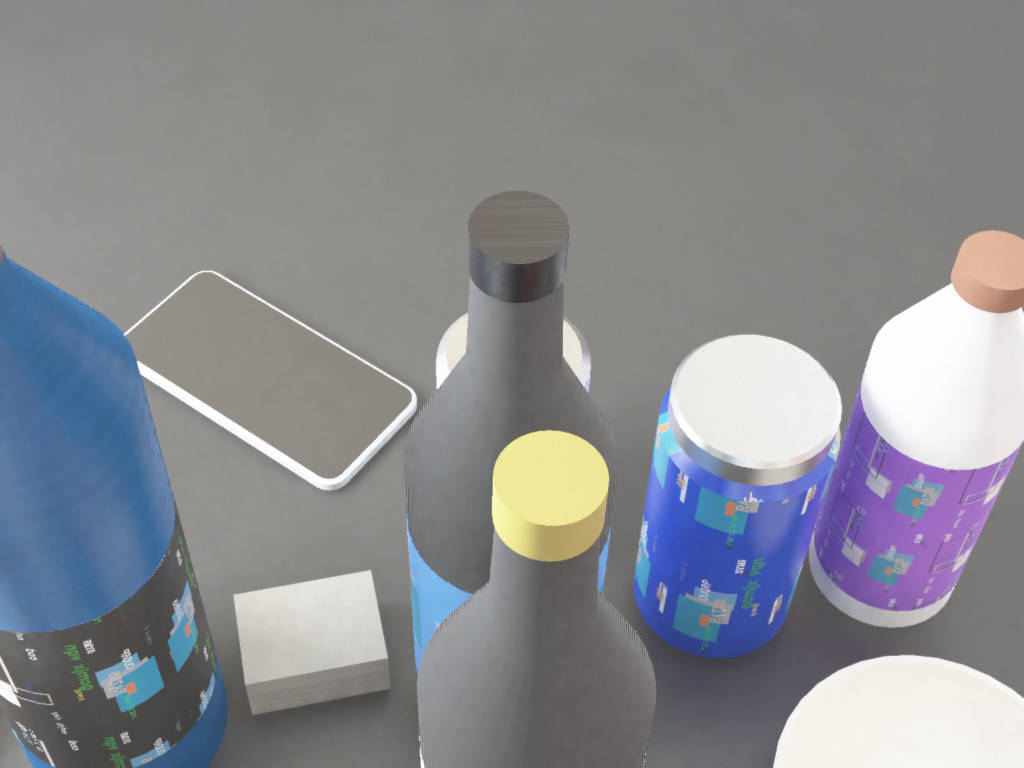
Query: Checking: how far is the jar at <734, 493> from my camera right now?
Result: 0.600 m
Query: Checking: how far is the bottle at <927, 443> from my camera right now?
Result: 0.610 m
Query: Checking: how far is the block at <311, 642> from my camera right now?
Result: 0.674 m
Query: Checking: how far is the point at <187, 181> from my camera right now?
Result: 0.890 m
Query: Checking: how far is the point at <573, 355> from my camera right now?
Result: 0.657 m
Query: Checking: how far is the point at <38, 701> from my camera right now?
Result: 0.574 m
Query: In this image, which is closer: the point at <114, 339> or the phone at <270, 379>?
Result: The point at <114, 339>
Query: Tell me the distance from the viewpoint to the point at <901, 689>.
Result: 0.671 m
